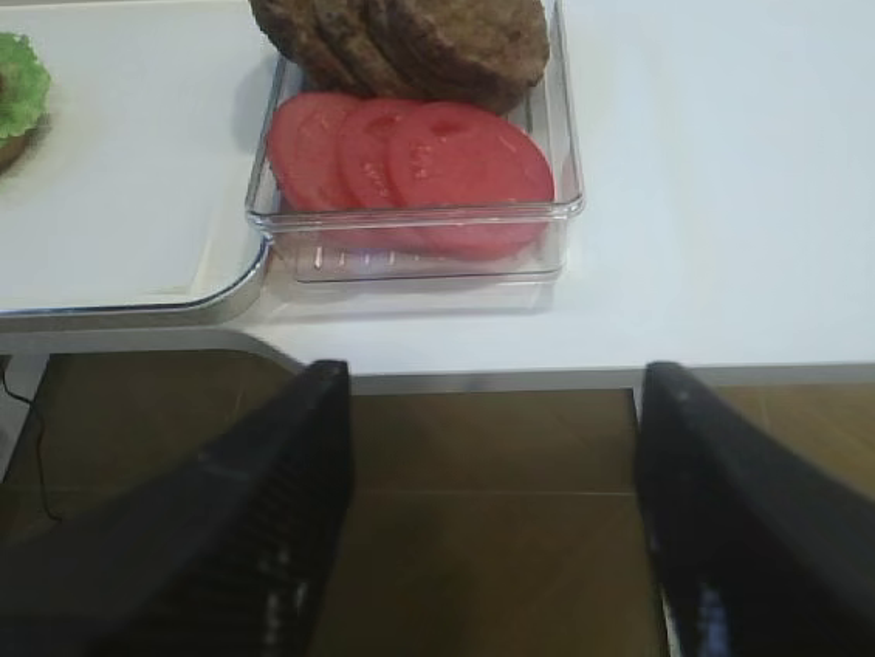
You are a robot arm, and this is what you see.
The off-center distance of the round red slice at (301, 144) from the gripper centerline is 3.2 in to the left.
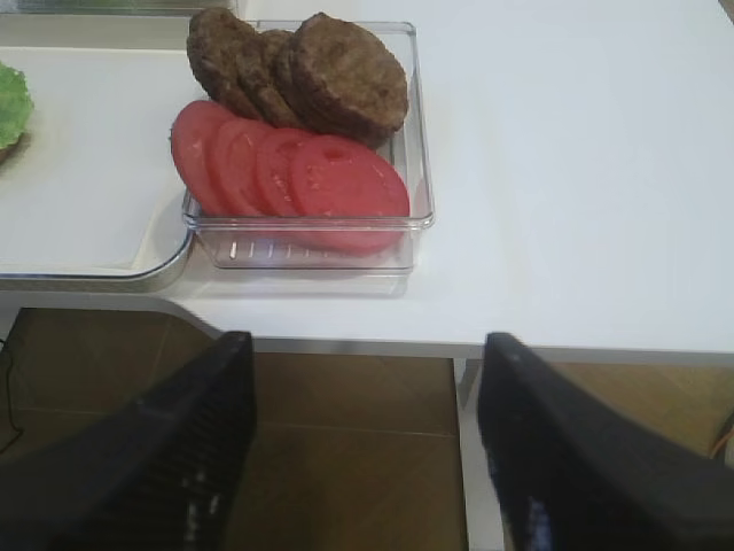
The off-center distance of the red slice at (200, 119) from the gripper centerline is 3.7 in to the left.
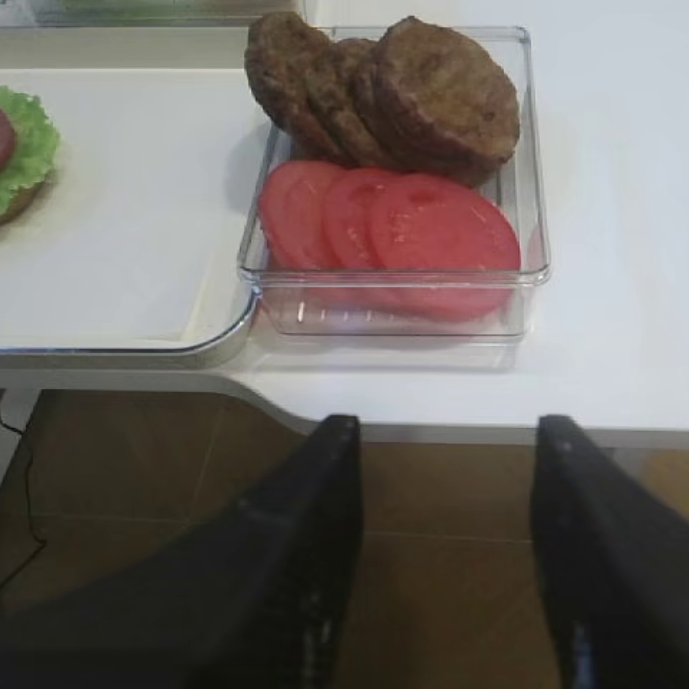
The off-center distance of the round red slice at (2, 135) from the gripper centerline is 9.2 in to the left.
